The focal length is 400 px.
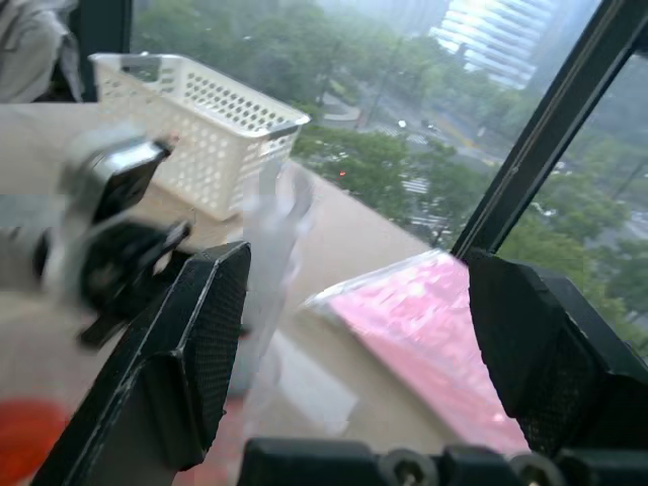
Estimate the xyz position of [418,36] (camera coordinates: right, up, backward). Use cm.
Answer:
(21.9, 45.3, -88.0)

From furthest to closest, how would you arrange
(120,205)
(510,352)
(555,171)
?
1. (555,171)
2. (120,205)
3. (510,352)

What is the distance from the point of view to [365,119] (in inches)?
39.23

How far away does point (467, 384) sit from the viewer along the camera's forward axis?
1.174 ft

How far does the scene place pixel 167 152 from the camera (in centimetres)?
24.7

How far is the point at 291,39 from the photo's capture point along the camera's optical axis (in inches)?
39.92

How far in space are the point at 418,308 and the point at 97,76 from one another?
474 mm

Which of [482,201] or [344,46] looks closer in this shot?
[482,201]

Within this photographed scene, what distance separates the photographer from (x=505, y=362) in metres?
0.08

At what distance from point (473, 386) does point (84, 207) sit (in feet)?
1.10

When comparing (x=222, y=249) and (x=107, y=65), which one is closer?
(x=222, y=249)

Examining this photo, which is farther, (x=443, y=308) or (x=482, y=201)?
(x=482, y=201)

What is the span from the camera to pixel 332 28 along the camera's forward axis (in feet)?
3.15

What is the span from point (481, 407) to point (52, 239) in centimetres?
34.5

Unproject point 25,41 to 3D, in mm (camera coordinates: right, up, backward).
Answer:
(-625, 426, -839)

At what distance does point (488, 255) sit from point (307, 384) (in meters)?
0.28

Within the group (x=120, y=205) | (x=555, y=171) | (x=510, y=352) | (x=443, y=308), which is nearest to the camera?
(x=510, y=352)

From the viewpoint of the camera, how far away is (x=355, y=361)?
0.38 m

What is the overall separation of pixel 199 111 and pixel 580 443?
45.4cm

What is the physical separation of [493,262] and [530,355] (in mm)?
24

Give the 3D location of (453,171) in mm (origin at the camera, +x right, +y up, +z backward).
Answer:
(315, 164, -941)

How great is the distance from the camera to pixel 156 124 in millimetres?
474

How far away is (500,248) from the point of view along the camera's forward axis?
0.84 metres
